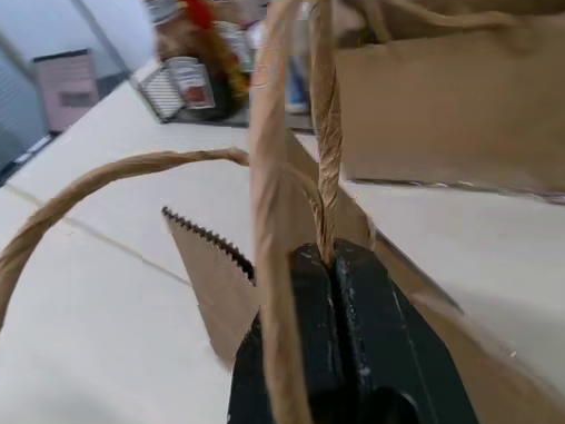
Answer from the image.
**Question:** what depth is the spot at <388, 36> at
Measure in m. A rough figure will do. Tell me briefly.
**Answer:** The spot at <388, 36> lies at roughly 0.30 m from the camera.

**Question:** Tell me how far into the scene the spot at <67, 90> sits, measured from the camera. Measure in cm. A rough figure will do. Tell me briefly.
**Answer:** In camera coordinates, the spot at <67, 90> has a depth of 101 cm.

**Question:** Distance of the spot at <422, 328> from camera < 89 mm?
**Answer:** Yes.

